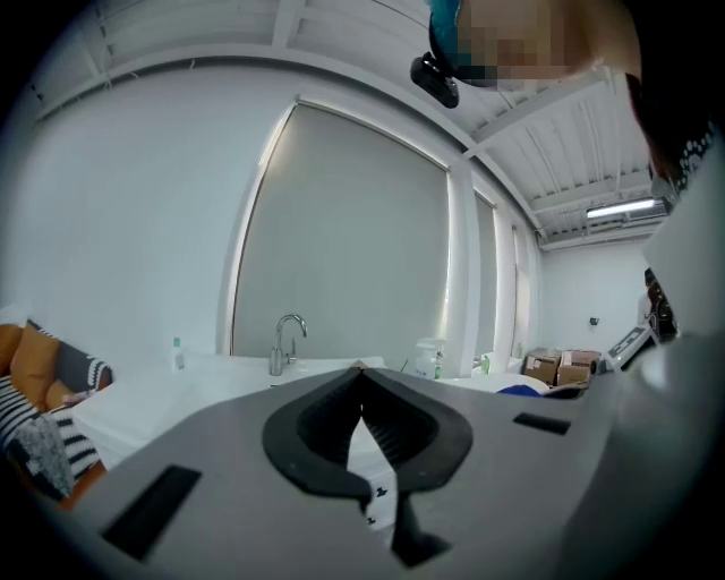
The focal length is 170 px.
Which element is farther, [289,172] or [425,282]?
[425,282]

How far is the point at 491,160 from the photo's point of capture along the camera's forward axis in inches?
52.46

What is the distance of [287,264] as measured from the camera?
85.7cm

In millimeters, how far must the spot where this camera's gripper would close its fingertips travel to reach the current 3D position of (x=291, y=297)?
838

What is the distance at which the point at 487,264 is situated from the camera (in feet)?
5.624

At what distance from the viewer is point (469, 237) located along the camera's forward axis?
1.324m

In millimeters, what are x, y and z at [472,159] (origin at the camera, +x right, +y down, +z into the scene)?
(1302, -1494, 1489)

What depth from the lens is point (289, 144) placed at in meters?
0.860

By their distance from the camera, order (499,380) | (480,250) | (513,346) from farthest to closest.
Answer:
(513,346) > (480,250) > (499,380)

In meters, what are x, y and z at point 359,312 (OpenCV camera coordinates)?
(-0.005, 0.148, 1.024)

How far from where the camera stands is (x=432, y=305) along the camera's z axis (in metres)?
1.312

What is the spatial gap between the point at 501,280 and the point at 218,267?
2686 mm

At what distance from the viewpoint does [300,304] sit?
0.881 m

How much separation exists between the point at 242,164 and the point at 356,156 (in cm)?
76.8

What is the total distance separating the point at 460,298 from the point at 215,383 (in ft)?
5.295

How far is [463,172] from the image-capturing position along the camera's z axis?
1.373 metres

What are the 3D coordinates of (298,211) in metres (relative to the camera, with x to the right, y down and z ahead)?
(-0.350, -0.433, 0.888)

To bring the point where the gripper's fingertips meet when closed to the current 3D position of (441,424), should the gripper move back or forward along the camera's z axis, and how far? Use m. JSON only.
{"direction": "back", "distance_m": 0.062}

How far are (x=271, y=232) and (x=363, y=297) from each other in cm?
63.9

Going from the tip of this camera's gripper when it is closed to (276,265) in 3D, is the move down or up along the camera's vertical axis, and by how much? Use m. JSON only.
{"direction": "up", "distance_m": 0.169}

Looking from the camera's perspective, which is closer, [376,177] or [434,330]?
[376,177]

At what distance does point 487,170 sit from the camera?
158.7cm

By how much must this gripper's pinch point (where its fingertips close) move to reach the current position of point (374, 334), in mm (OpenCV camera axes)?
(80, 247, 954)

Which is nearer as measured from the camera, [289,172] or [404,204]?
[289,172]

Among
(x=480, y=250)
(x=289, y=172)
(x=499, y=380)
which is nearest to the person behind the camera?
(x=289, y=172)

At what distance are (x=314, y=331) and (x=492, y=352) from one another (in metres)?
2.074

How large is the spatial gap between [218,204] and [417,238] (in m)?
1.276
